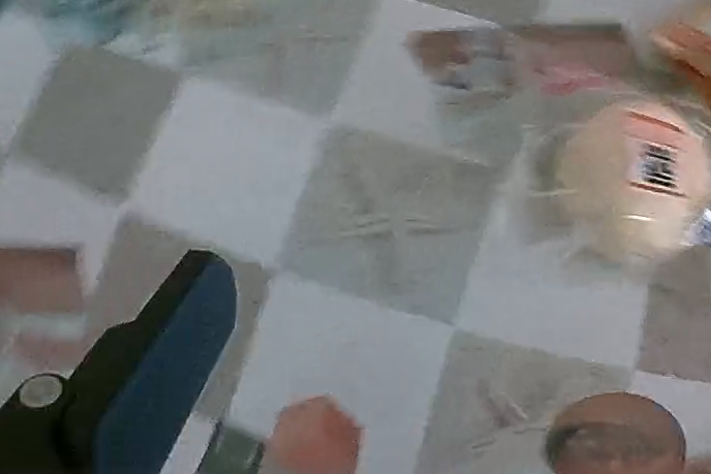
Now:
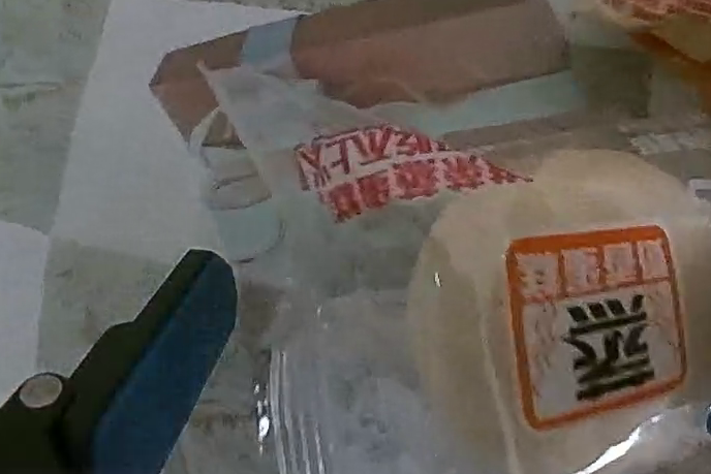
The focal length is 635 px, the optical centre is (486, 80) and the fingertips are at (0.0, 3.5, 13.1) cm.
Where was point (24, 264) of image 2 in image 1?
[301, 137]
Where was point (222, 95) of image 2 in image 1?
[452, 60]
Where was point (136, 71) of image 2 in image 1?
[392, 38]
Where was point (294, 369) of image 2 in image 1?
[478, 205]
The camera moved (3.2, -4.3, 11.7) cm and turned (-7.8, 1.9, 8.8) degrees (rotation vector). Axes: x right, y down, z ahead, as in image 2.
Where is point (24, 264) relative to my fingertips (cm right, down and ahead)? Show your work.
Same point in image 1: (301, 137)
Lens distortion: too large to triangulate
Depth ≈ 11.5 cm
Right of the camera ≈ -10.8 cm
Down from the camera ≈ 4.3 cm
From the fingertips = (right, down, depth) − fingertips = (-10.8, 4.3, 11.5) − (0.0, 3.5, 13.1) = (-10.8, 0.8, -1.6) cm
Between the fingers? no
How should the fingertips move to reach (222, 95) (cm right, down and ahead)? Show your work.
Same point in image 1: (452, 60)
Lens distortion: large, but it mostly cancels out here
Corrected for the turn = (452, 60) rotated by (7.8, -1.9, -8.8) degrees = (421, -20)
Disparity in x = 421 − 222 = 199 px
Pixels from centre = 421 − 486 = -65 px
Depth = (focal length × move right − pixels from centre × move ahead) ÷ disparity = (635 × 3.2 − (-65) × 11.7) ÷ 199 = (2032 − (-760.5)) ÷ 199 = 2792.5 ÷ 199 = 14.0 cm
Right of the camera ≈ -6.2 cm
Down from the camera ≈ 0.4 cm
From the fingertips = (right, down, depth) − fingertips = (-6.2, 0.4, 14.0) − (0.0, 3.5, 13.1) = (-6.2, -3.1, 0.9) cm
Between the fingers? no
